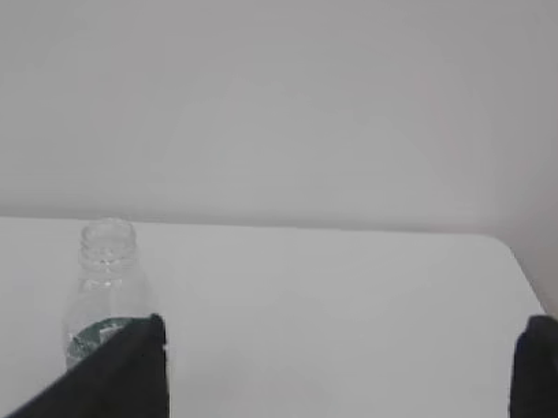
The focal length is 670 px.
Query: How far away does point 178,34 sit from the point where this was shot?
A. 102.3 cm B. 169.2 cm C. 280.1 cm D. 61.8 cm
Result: D
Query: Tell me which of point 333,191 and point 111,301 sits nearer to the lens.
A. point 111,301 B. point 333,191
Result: A
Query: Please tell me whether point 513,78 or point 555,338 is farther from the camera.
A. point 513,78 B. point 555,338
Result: A
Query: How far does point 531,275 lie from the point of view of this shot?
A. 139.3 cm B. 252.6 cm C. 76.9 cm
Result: C
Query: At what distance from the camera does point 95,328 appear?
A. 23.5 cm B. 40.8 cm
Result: B
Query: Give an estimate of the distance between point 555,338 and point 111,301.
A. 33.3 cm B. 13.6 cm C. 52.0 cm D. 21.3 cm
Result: A
